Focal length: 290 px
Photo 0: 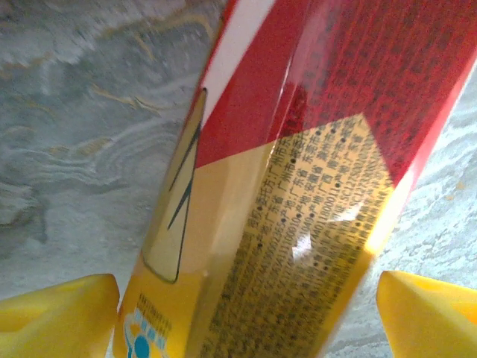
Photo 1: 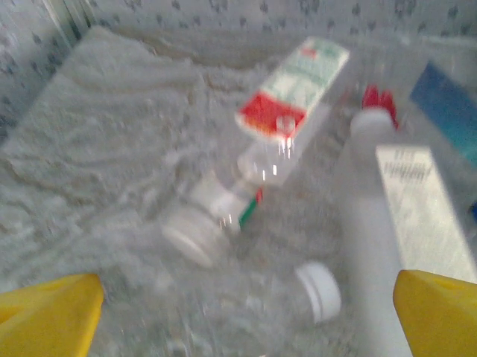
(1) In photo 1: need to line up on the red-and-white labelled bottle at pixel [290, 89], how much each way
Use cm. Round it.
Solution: 3 right, 4 up
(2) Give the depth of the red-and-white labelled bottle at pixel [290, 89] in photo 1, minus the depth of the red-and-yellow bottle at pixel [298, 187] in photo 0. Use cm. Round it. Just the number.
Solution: 15
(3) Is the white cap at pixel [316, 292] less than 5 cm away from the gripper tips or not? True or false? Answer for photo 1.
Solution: false
